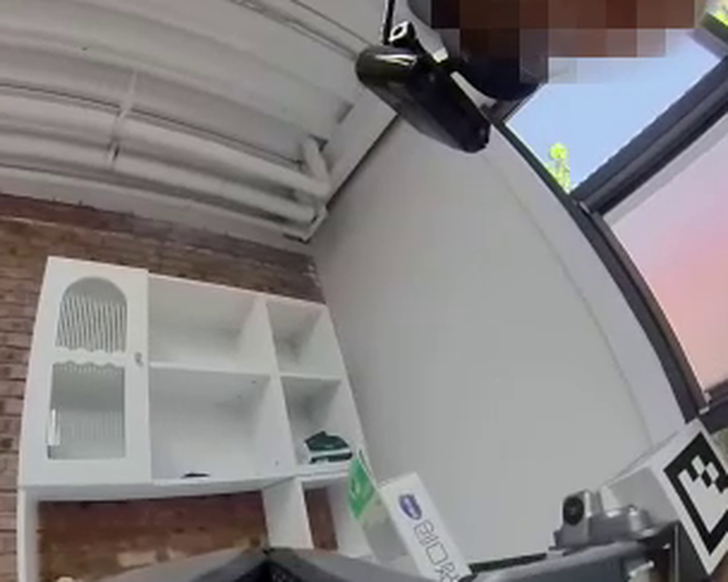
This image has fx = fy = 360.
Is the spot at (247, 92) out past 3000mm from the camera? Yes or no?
no
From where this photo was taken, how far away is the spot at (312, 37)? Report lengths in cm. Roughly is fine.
That's 156cm.
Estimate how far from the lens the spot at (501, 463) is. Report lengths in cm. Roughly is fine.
112cm, roughly.
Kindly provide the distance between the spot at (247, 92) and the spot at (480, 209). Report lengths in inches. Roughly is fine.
Estimated: 47in.
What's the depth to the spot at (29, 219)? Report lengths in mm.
That's 1127mm.
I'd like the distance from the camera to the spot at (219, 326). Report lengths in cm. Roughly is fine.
Looks like 132cm.
